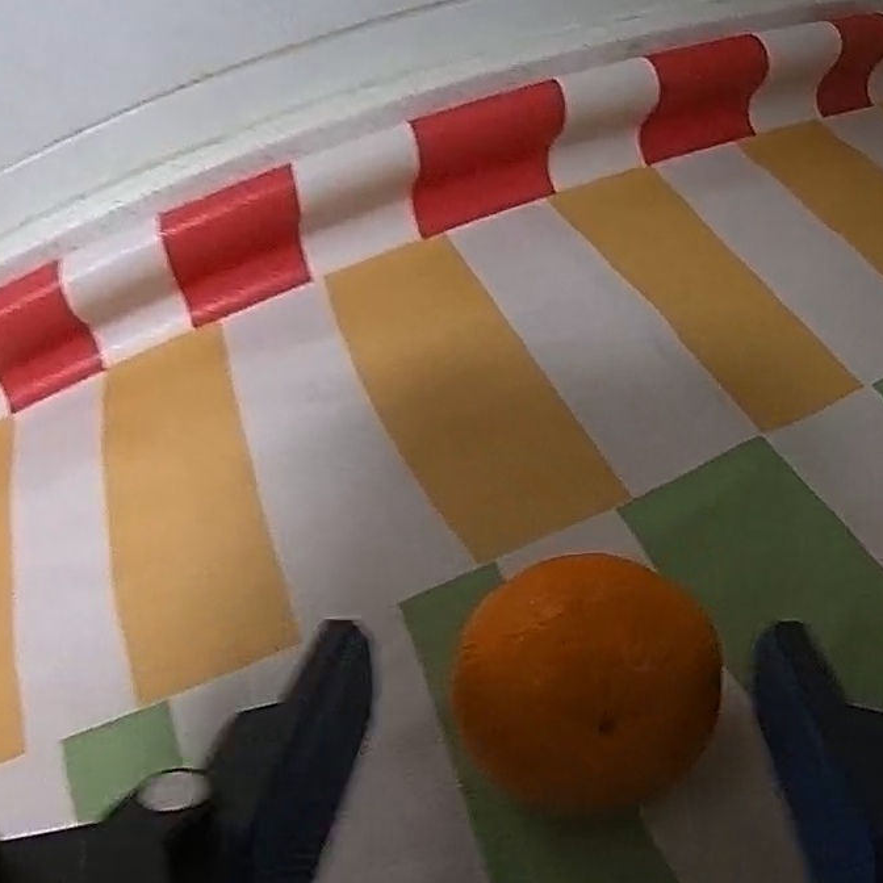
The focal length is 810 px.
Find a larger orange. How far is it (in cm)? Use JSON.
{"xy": [589, 681], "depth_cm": 10.6}
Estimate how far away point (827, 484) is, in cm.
16.5
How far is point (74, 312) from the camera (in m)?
0.187
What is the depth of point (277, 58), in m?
0.197
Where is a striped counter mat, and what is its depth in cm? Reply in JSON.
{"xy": [439, 379], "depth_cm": 19.3}
